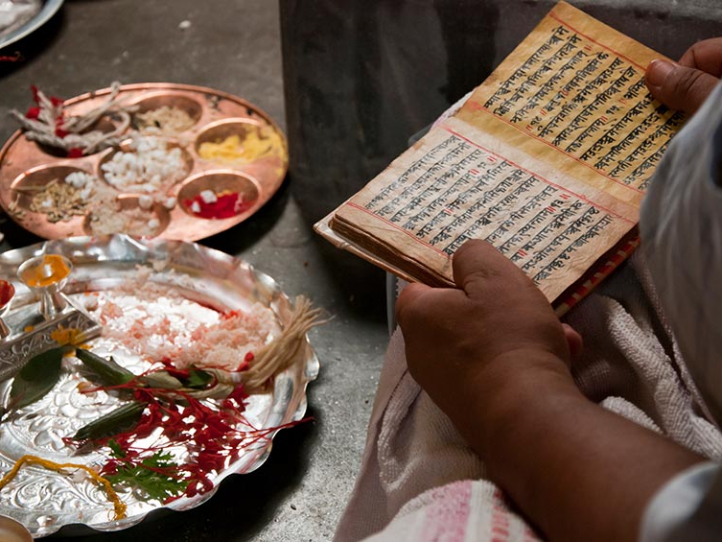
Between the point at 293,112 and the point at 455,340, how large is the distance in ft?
2.34

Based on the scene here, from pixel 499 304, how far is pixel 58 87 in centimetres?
116

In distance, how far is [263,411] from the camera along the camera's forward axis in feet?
3.20

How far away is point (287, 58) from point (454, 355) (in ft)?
2.30

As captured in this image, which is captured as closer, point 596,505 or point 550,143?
point 596,505

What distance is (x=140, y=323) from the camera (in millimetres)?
1057

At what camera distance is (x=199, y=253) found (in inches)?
44.6

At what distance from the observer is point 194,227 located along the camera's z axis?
4.04 ft

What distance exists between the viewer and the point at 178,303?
3.63ft

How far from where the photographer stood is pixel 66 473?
89 centimetres

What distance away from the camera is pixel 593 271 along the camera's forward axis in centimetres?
70

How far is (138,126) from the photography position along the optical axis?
4.61ft

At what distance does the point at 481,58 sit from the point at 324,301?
386 mm

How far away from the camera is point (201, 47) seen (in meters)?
1.60

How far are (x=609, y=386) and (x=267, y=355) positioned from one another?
447 mm

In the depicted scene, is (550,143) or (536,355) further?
(550,143)

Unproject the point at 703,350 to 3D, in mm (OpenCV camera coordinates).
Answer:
(195, 45, 471)

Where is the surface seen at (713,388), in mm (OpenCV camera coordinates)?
(208, 70, 487)

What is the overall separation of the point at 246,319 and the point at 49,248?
0.31 m

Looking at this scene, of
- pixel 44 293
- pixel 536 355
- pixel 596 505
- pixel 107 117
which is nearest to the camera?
pixel 596 505

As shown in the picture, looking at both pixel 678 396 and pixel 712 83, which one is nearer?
pixel 678 396

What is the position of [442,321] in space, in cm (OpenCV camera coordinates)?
(6, 4, 61)

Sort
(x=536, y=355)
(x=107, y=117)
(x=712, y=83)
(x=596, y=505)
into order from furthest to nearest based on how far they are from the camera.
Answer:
(x=107, y=117)
(x=712, y=83)
(x=536, y=355)
(x=596, y=505)
